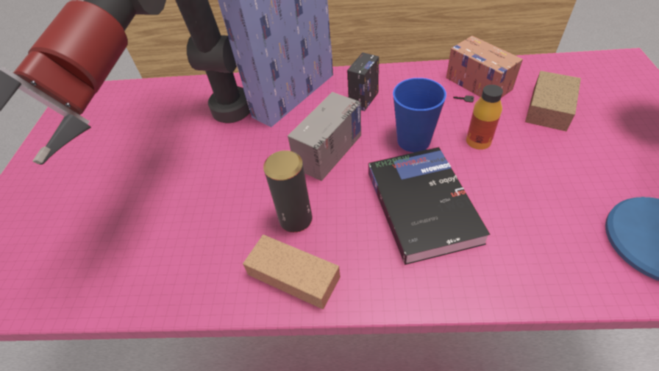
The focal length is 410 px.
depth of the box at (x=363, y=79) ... 742 millimetres
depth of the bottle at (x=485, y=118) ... 658 millimetres
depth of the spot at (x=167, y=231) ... 650 millimetres
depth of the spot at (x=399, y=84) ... 675 millimetres
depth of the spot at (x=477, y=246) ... 589 millimetres
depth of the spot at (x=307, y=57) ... 781 millimetres
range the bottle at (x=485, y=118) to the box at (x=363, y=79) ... 224 millimetres
